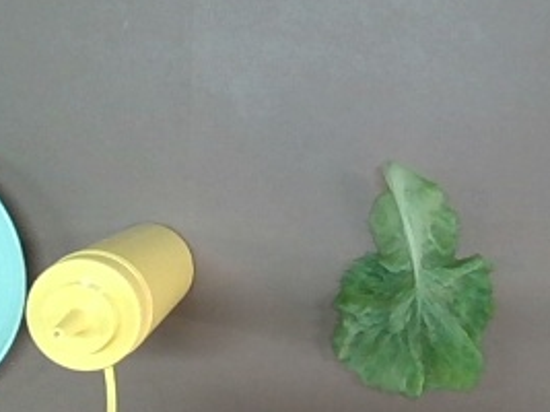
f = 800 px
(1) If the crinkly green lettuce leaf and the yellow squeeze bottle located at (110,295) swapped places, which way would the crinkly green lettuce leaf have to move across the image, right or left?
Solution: Left
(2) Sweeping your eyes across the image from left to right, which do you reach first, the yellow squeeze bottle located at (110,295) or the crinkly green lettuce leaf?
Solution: The yellow squeeze bottle
